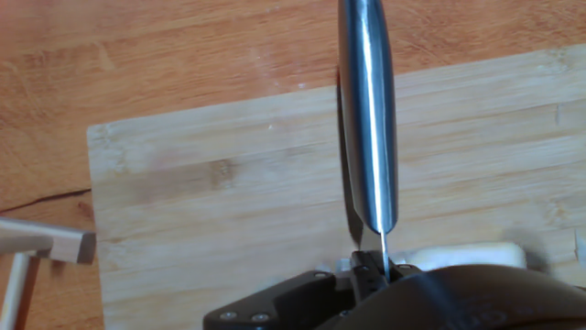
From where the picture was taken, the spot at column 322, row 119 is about 10.4 inches away.
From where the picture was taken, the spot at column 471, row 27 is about 11.3 inches away.
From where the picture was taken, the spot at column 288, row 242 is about 10.0 inches away.
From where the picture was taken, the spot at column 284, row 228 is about 10.0 inches away.
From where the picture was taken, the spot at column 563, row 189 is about 9.9 inches away.
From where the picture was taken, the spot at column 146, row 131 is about 10.5 inches away.
